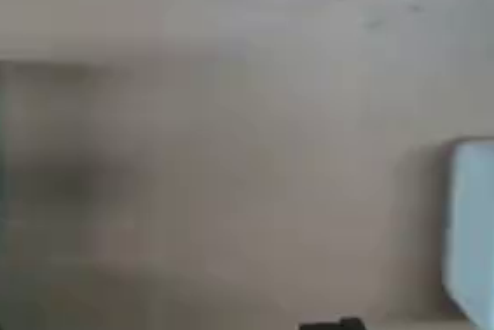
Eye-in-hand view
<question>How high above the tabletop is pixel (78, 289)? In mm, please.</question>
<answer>0</answer>
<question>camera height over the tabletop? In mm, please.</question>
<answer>559</answer>
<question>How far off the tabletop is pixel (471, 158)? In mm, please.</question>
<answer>20</answer>
